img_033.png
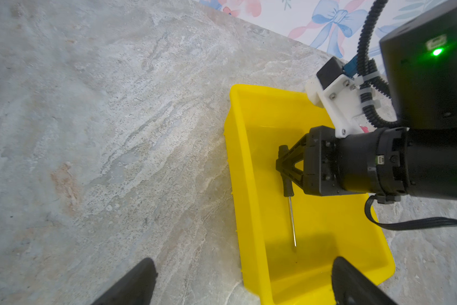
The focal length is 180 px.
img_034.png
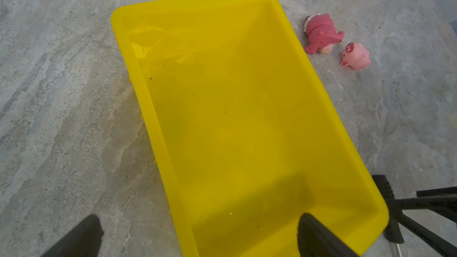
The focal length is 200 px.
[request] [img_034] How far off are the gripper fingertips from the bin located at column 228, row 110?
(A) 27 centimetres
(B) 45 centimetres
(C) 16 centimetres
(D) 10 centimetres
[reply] (C) 16 centimetres
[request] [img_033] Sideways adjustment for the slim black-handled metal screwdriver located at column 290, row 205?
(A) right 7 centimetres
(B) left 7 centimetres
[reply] (A) right 7 centimetres
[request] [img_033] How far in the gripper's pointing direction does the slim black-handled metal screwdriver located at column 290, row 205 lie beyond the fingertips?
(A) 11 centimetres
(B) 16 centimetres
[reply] (B) 16 centimetres
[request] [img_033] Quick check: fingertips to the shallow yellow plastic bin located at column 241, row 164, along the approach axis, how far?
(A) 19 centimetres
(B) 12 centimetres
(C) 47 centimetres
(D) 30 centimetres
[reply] (B) 12 centimetres
